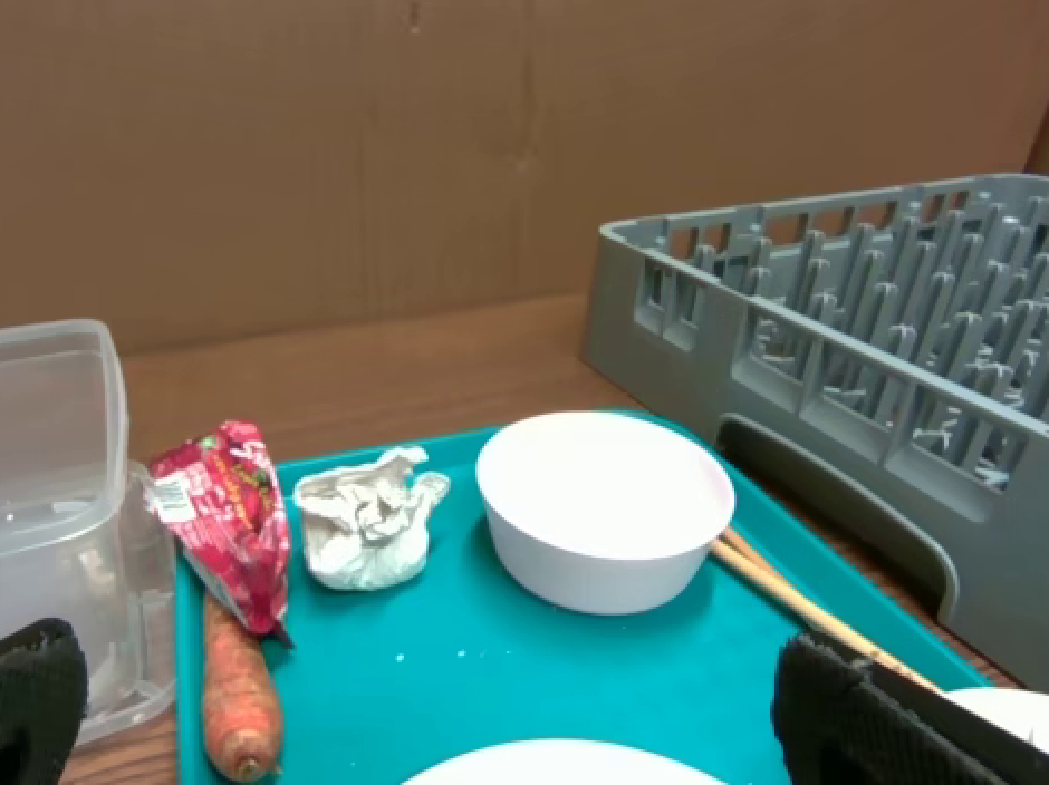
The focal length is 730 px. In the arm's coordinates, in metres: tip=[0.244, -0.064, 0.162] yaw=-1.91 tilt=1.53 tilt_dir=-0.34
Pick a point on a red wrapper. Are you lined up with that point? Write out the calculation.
Red wrapper: at (219, 505)
Going straight down, the gripper lands: below the image
Error right in the image ~ -0.103 m
Error up in the image ~ 0.222 m
Image right, in the arm's axes = (cos(yaw), sin(yaw)) = (cos(-1.91), sin(-1.91)) = (-0.333, -0.943)
Image up, in the arm's axes = (-sin(yaw), cos(yaw)) = (0.943, -0.333)
Move = error right * image right + error up * image up = -0.103 * (-0.333, -0.943) + 0.222 * (0.943, -0.333) = (0.244, 0.023) m
Target = tip + move = (0.244, -0.064) + (0.244, 0.023) = (0.488, -0.041) m
Length of the move = sqrt(0.244**2 + 0.023**2) = 0.245 m
Lined up (within 0.02 m)? 0.245 >= 0.02, so no
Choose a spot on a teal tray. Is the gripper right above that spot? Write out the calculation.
Teal tray: at (438, 667)
Going straight down, the gripper lands: below the image
Error right in the image ~ 0.004 m
Error up in the image ~ 0.148 m
Image right, in the arm's axes = (cos(yaw), sin(yaw)) = (cos(-1.91), sin(-1.91)) = (-0.333, -0.943)
Image up, in the arm's axes = (-sin(yaw), cos(yaw)) = (0.943, -0.333)
Move = error right * image right + error up * image up = 0.004 * (-0.333, -0.943) + 0.148 * (0.943, -0.333) = (0.138, -0.053) m
Target = tip + move = (0.244, -0.064) + (0.138, -0.053) = (0.382, -0.117) m
Length of the move = sqrt(0.138**2 + (-0.053)**2) = 0.148 m
Lined up (within 0.02 m)? 0.148 >= 0.02, so no
